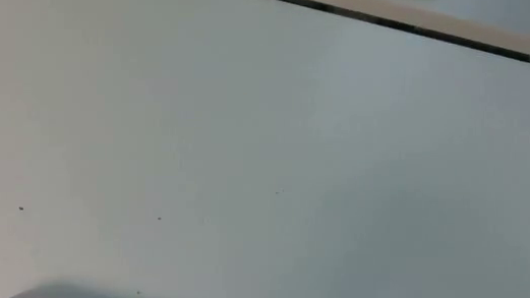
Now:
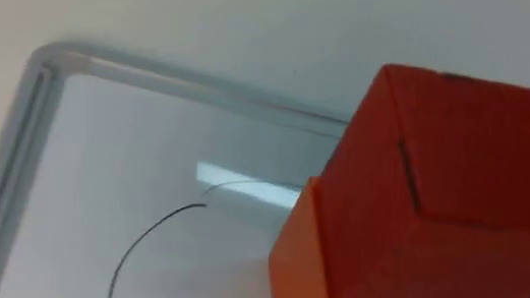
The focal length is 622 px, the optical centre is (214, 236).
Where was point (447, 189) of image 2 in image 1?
out of view
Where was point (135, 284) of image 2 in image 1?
out of view
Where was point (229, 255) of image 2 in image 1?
out of view
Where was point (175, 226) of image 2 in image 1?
out of view
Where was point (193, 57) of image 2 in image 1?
out of view
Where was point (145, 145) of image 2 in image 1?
out of view
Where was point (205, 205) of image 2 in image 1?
out of view
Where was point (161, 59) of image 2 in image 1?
out of view
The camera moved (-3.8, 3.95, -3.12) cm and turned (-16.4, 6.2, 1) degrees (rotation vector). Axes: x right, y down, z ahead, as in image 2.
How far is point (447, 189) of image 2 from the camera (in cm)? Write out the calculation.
In image 1: out of view, so can't triangulate
Depth ≈ 15.1 cm
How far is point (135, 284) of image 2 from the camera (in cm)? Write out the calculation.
In image 1: out of view, so can't triangulate
Depth ≈ 23.8 cm
